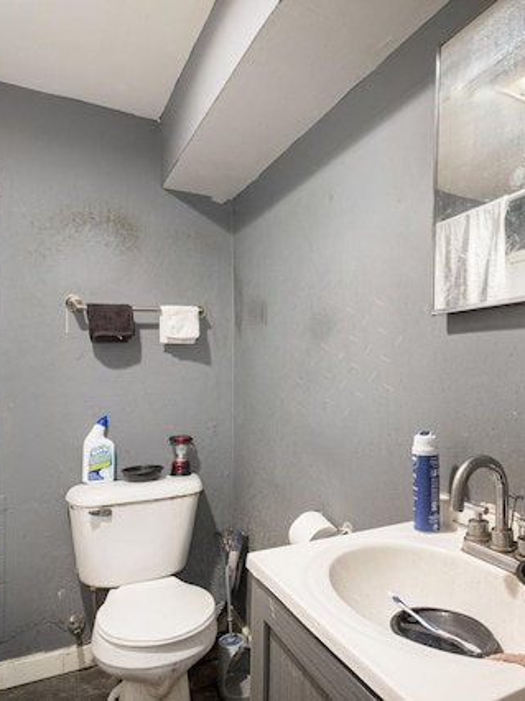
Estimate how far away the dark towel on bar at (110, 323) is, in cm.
195.3
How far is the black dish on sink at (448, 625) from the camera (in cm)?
78.5
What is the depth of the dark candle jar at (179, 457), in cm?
205.7
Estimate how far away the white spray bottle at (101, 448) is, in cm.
191.5
